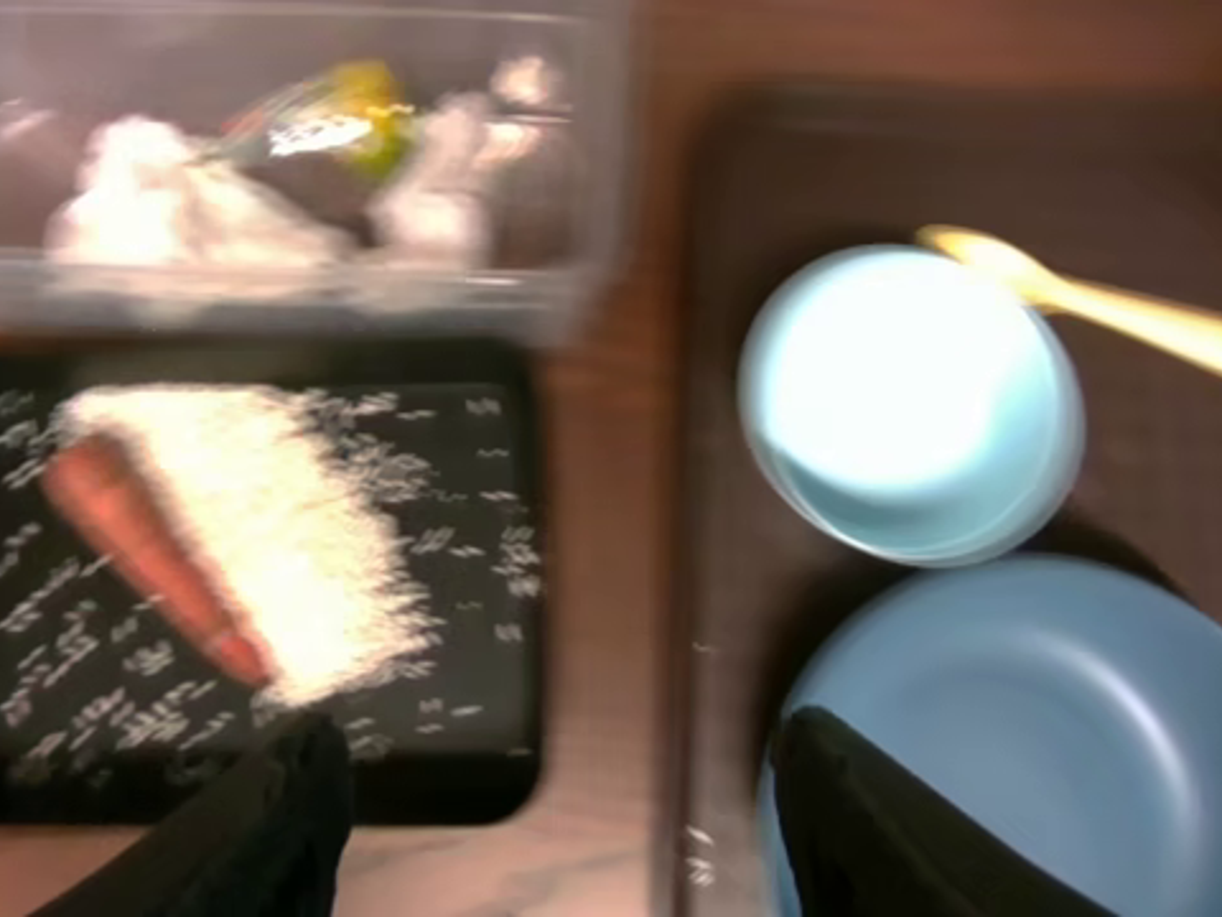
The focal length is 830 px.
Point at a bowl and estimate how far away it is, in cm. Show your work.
Pixel: (912, 411)
Edge pixels: (752, 327), (1070, 487)
Size in the image = √((1070 - 752)² + (487 - 327)²) = 356 px
Real size ≈ 15.2 cm
Distance = focal length × real size / size in the image = 830 × 15.2 / 356 = 35.4 cm
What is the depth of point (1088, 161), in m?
0.375
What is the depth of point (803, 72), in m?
0.389
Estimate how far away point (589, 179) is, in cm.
38.4
